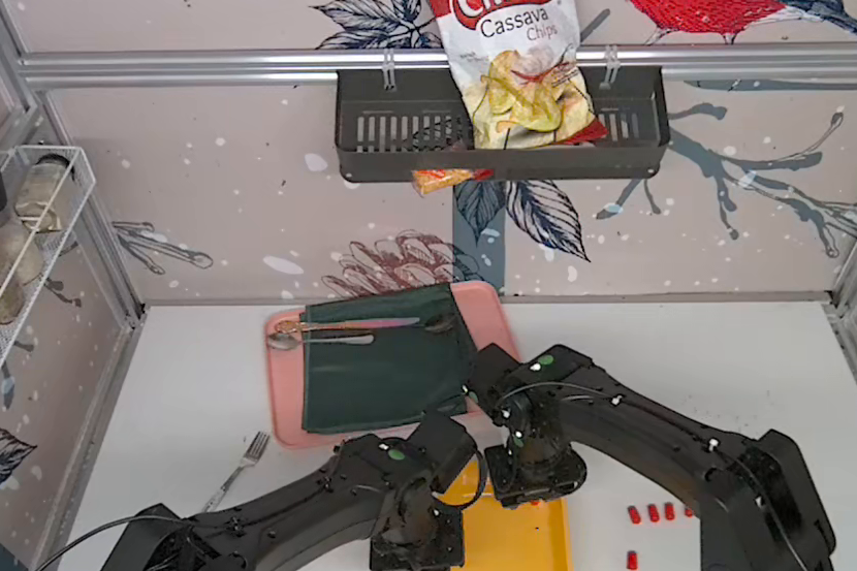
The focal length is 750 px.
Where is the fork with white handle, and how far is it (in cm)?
(254, 451), 105.2 cm
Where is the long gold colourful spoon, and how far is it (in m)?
(287, 322), 1.207 m
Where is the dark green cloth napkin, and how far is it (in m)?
(341, 381), 1.122 m
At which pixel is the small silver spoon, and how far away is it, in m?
(280, 339), 1.166 m
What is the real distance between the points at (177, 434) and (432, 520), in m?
0.484
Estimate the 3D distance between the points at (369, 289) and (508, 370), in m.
0.524
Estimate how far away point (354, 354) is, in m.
1.161
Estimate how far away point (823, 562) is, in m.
0.591
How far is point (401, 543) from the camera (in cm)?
75.1
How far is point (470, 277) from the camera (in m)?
1.250
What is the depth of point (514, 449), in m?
0.809
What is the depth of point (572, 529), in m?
0.985
